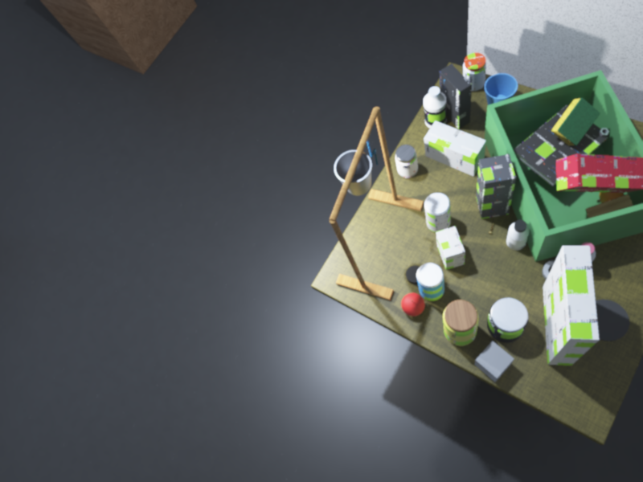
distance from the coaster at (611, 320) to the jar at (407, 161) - 66 centimeters
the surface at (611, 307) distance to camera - 132 centimeters
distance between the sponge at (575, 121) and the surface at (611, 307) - 47 centimeters
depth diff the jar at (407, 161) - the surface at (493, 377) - 21 centimeters
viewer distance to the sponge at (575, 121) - 137 centimeters
